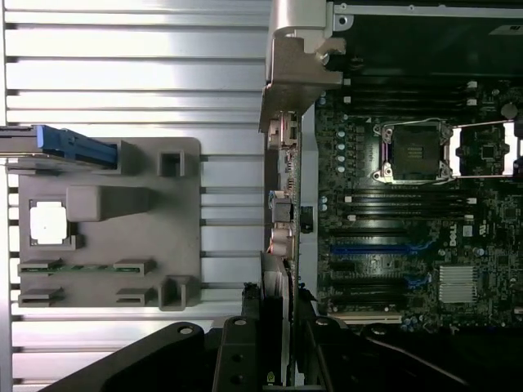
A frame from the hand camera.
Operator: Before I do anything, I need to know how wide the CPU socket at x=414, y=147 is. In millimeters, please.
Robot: Somewhere near 81 mm.
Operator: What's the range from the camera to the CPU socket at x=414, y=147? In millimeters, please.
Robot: I'd say 382 mm.
